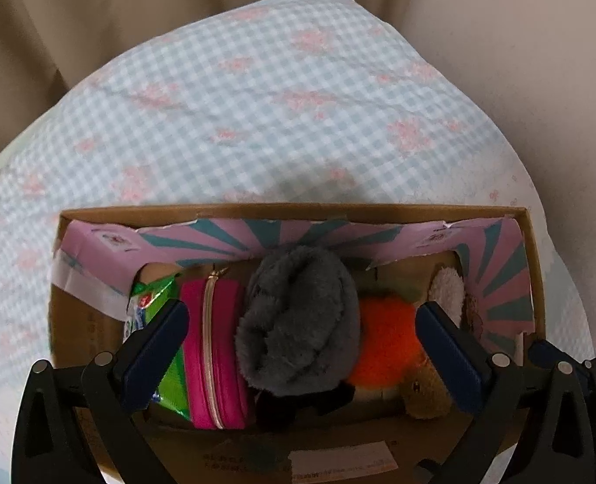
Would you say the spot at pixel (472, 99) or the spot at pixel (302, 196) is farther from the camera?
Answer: My answer is the spot at pixel (472, 99).
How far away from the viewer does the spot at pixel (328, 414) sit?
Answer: 186 millimetres or so.
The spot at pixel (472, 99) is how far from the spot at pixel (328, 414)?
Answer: approx 568 millimetres
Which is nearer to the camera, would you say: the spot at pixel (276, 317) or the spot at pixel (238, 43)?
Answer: The spot at pixel (276, 317).
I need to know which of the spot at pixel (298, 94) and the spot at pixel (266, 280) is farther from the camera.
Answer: The spot at pixel (298, 94) lies farther out.
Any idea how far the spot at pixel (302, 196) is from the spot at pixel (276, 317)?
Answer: Estimated: 128 millimetres.
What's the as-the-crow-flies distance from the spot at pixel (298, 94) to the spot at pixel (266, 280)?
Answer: approx 208 millimetres
